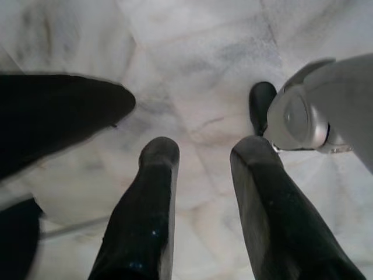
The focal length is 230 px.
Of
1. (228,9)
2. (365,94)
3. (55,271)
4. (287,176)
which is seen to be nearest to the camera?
(287,176)

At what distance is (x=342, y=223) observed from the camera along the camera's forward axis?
0.618 metres

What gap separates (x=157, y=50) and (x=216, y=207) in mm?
436

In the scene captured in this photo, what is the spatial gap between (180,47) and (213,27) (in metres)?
0.085

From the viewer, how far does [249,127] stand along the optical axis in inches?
22.35

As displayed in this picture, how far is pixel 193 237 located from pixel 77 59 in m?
0.578

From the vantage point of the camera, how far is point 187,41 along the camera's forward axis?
0.536 meters

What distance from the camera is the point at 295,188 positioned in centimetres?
7.0

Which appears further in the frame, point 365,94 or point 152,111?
point 152,111

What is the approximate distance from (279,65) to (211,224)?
45.2 cm

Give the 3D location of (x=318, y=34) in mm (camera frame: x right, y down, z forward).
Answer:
(292, -234, 504)

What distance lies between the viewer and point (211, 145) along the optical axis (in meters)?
0.593

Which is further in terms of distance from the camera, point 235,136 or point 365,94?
point 235,136

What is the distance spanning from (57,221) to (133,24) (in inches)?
27.31

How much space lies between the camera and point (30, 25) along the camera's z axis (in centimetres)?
57.2

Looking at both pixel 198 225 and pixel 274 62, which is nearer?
pixel 274 62

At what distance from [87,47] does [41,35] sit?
125mm

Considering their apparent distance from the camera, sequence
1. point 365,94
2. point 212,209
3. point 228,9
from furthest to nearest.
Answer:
point 212,209 > point 228,9 > point 365,94

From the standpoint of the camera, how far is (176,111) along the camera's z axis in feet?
1.916

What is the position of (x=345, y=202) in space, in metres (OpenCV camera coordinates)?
(0.414, 0.159, 0.599)

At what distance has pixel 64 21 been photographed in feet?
1.826

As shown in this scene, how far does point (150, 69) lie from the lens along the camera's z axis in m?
0.563

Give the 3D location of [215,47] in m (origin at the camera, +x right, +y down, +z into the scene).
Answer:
(0.067, -0.213, 0.532)
